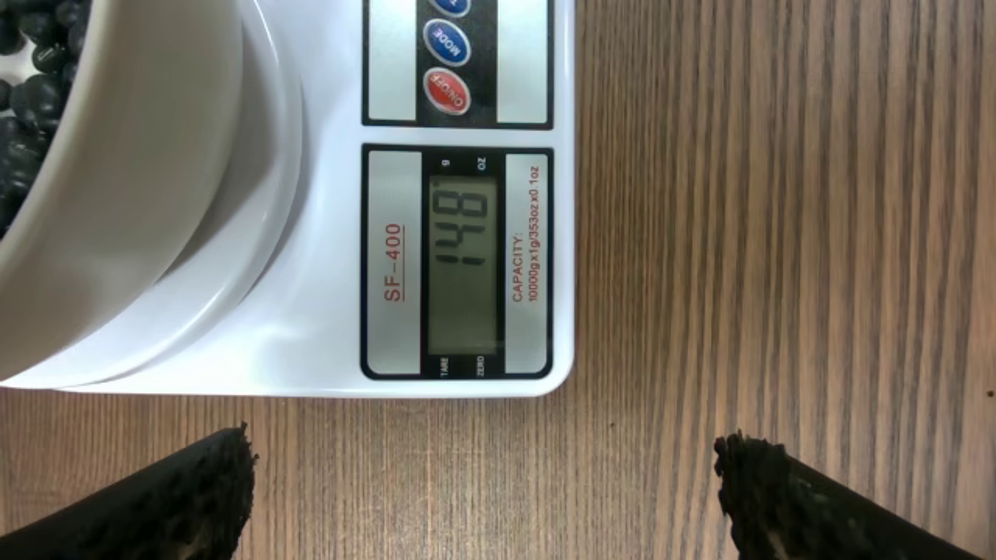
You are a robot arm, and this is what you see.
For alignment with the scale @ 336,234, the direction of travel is left.
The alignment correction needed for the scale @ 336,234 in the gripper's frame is 0.046 meters left and 0.021 meters up.
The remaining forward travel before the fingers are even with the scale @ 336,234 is 0.065 meters.
